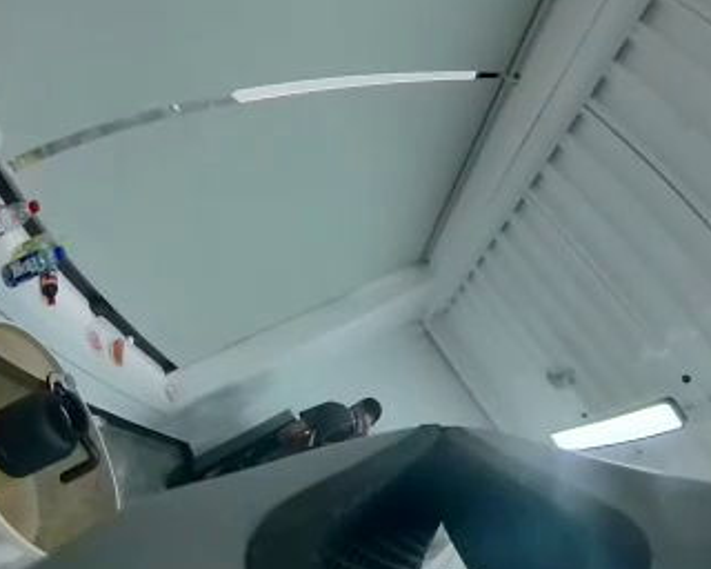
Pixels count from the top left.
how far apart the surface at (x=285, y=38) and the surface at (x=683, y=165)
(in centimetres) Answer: 180.4 cm
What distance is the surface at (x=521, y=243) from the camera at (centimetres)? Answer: 225.4 cm
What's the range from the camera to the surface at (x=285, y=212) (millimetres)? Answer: 1580 mm
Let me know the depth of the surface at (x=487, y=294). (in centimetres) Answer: 282.7 cm
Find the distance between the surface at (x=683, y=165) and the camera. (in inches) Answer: 41.9 in
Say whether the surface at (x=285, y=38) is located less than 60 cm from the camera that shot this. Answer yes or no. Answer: No
